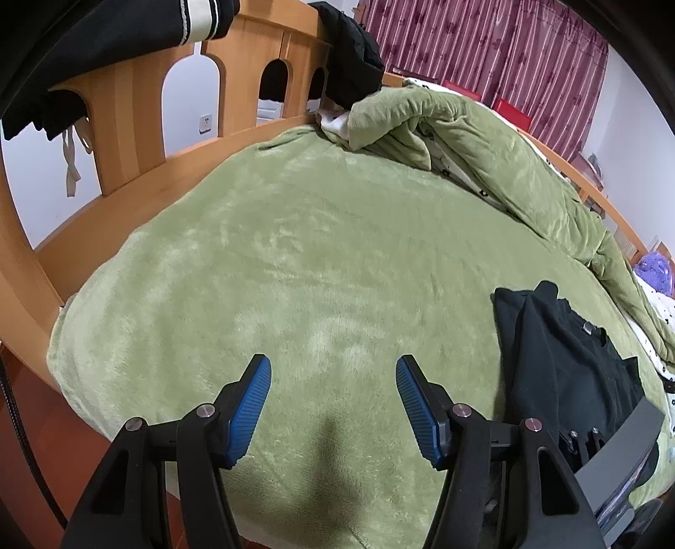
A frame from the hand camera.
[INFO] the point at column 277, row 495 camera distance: 0.128 meters.
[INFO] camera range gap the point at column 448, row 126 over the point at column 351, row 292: 0.241 meters.
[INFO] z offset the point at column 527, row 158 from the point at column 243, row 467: 0.405 meters.
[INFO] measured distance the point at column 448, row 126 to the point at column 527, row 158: 0.303 meters.
